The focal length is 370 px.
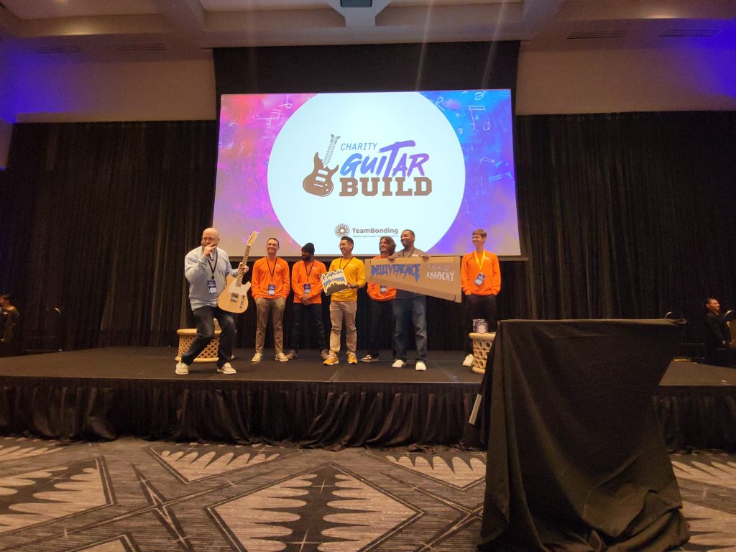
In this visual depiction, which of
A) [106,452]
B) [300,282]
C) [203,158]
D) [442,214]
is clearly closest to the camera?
[106,452]

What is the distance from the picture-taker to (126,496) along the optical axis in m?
1.92

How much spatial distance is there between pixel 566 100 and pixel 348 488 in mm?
6842

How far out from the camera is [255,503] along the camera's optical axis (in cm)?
185

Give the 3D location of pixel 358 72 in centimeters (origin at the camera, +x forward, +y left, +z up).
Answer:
(588, 16, 326)

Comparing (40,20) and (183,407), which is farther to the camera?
(40,20)

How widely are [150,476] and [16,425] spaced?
1819mm

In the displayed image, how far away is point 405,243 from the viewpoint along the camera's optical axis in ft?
12.1

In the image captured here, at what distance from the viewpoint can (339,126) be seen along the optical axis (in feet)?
18.3

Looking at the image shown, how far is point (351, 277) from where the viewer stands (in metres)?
3.96

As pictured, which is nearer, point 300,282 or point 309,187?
point 300,282

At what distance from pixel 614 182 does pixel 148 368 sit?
23.7 feet

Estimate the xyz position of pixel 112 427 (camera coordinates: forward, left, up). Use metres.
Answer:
(2.96, 2.07, -1.23)

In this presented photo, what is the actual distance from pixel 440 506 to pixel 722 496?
159 cm

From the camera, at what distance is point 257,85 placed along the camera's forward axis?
593cm

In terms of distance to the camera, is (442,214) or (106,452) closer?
(106,452)

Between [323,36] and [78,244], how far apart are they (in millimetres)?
5546

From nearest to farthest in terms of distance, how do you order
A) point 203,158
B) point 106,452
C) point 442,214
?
point 106,452 < point 442,214 < point 203,158

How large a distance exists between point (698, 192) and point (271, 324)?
24.5ft

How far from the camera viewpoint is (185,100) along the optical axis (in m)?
6.51

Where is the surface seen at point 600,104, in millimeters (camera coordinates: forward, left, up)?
(6215, -3954, 2915)

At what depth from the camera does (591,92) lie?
6.17m

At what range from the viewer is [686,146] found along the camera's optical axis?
6.23 metres
